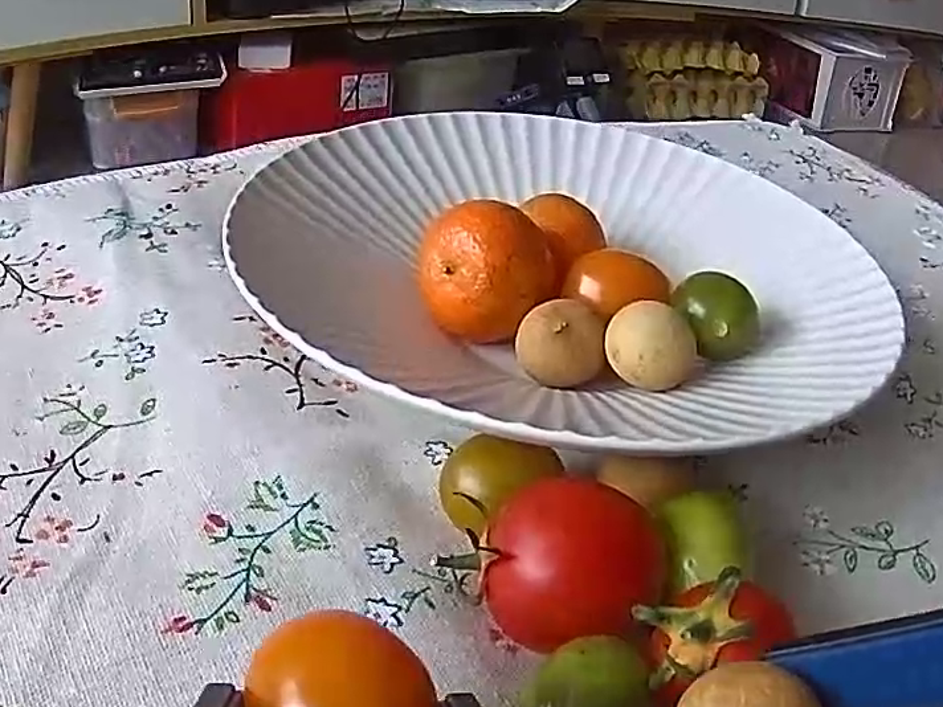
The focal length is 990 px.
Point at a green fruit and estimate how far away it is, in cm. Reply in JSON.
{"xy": [717, 305], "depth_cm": 26.9}
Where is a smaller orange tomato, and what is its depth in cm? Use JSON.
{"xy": [607, 281], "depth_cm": 28.4}
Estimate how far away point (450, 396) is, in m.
0.242
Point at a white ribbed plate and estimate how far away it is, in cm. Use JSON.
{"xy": [319, 233], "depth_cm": 31.1}
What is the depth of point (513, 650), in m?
0.215
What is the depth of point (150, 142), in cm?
120.5
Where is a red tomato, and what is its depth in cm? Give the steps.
Pixel: (570, 550)
Edges: (485, 564), (664, 564)
Size in the image = 664 - 485 = 179 px
Actual size: about 3.9 cm
Distance = focal length * actual size / size in the image = 990 * 3.9 / 179 = 21.6 cm
